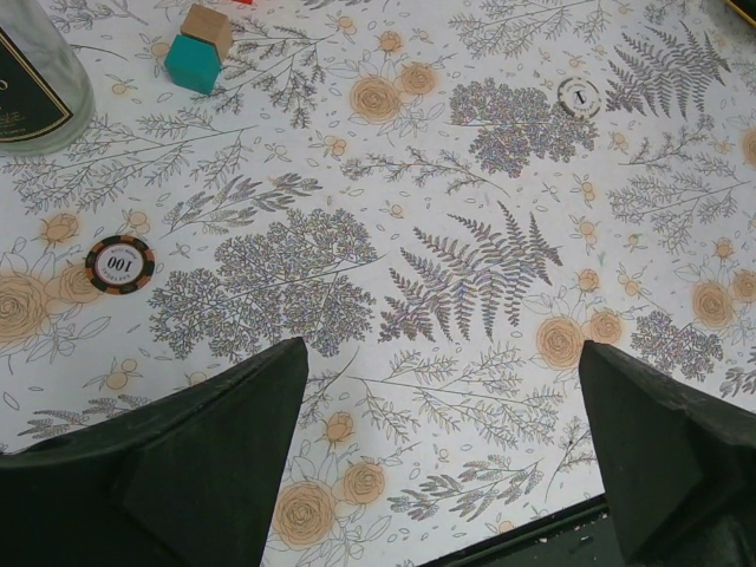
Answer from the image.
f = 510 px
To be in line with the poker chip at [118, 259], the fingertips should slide 21.2 centimeters to the left.
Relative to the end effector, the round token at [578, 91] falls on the right.
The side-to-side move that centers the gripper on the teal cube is 17.5 centimeters to the left.
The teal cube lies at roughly 34.3 centimeters from the camera.
